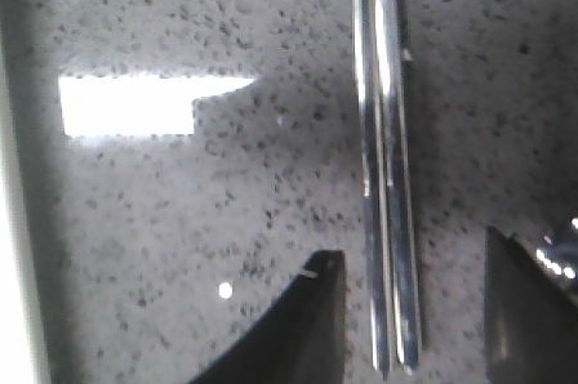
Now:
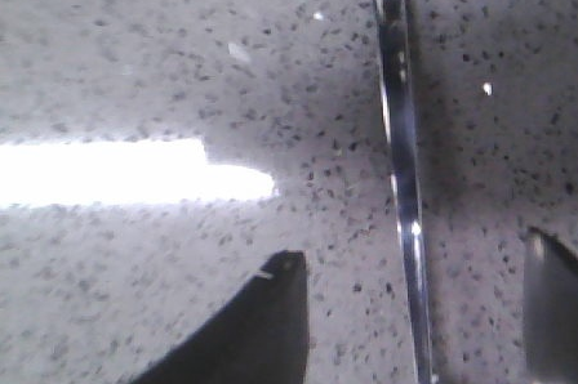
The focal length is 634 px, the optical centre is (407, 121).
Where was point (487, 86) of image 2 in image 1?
out of view
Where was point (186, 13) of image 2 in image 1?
out of view
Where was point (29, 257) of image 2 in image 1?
out of view
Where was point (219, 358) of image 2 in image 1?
on the gripper
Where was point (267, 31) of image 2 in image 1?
out of view
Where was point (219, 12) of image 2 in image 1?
out of view
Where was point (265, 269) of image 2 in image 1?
on the gripper
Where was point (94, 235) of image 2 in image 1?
out of view
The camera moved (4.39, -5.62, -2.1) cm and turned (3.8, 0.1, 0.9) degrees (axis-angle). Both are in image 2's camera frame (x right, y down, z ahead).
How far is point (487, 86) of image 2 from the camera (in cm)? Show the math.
Same point in image 1: out of view, so can't triangulate
Depth ≈ 17.5 cm
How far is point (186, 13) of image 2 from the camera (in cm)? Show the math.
Same point in image 1: out of view, so can't triangulate
Depth ≈ 16.6 cm
